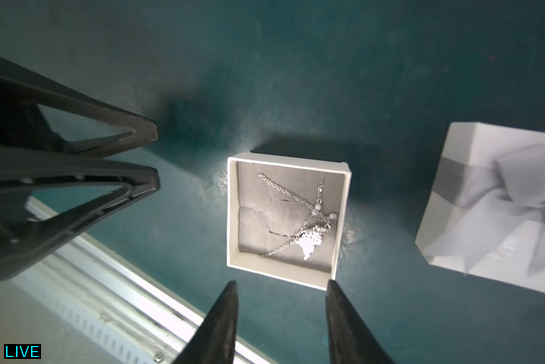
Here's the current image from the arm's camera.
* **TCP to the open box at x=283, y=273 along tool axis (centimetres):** 4.4
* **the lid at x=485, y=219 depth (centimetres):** 10.3
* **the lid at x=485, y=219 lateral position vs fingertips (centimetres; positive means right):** 10.4
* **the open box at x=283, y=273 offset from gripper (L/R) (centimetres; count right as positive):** 0.3
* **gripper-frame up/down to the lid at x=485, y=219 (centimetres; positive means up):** 2.4
